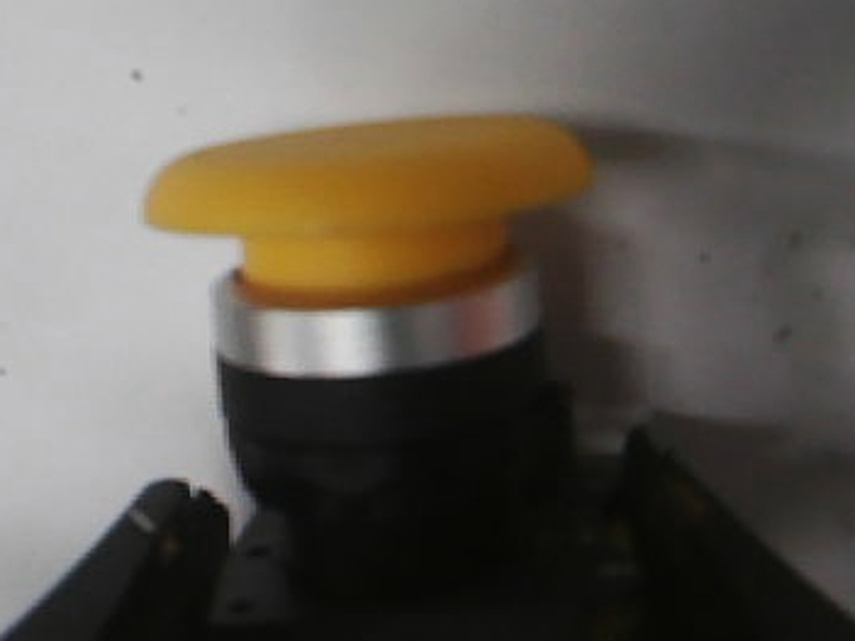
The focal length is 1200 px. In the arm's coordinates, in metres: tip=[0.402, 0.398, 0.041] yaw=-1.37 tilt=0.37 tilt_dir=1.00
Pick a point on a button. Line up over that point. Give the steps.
Button: pixel (373, 318)
Spot straight below the gripper: (425, 564)
Error right in the picture ≈ 0.003 m
Error up in the picture ≈ 0.028 m
Picture right, in the arm's axes = (cos(yaw), sin(yaw)) = (cos(-1.37), sin(-1.37)) = (0.199, -0.980)
Picture up, in the arm's axes = (-sin(yaw), cos(yaw)) = (0.980, 0.199)
Move = error right × picture right + error up × picture up = 0.003 × (0.199, -0.980) + 0.028 × (0.980, 0.199) = (0.028, 0.003) m
Target = tip + move = (0.402, 0.398) + (0.028, 0.003) = (0.430, 0.401) m
Distance to move = √(0.028² + 0.003²) = 0.028 m
Already lined up (within 0.02 m)? 0.028 ≥ 0.02, so no
